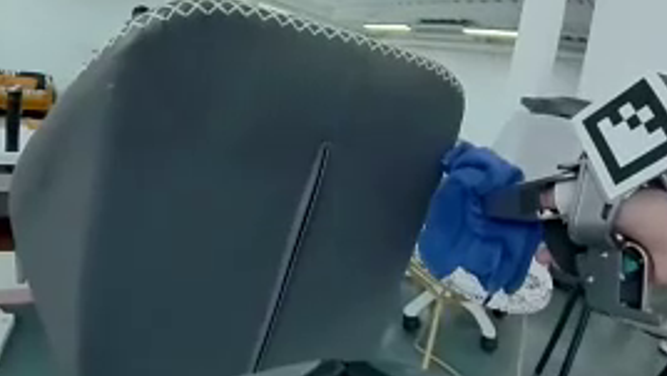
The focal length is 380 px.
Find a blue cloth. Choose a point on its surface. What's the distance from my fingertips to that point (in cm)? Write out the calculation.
Where the fingertips would meet: pixel (362, 357), depth ≈ 11.0 cm
Blue cloth: pixel (476, 245), depth ≈ 35.6 cm
Forward = object depth − fingertip depth = 35.6 − 11.0 = 24.6 cm
Right of the fingertips ≈ 13.0 cm
Down from the fingertips ≈ 0.7 cm
Distance = √(forward² + right² + down²) = √(24.6² + 13.0² + 0.7²) = 27.8 cm
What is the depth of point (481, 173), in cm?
33.1
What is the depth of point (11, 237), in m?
1.066
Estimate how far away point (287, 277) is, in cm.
32.8
